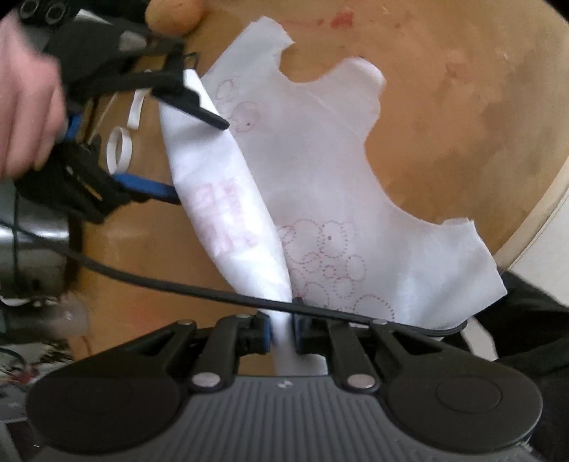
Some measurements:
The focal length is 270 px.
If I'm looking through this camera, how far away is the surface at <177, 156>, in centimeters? 14.8cm.
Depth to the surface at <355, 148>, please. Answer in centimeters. 15.1cm.
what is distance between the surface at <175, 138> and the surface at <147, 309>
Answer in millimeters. 199mm.
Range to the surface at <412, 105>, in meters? 0.127m.
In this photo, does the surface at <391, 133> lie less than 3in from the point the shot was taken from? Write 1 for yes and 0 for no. 0
